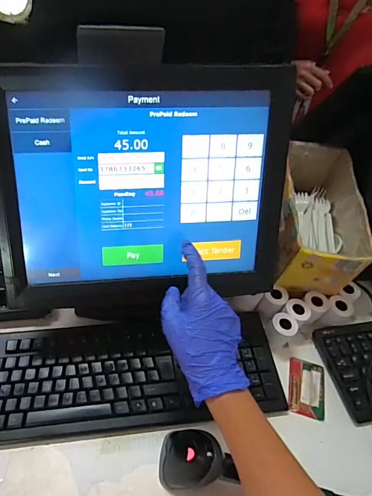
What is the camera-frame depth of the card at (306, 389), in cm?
53.0
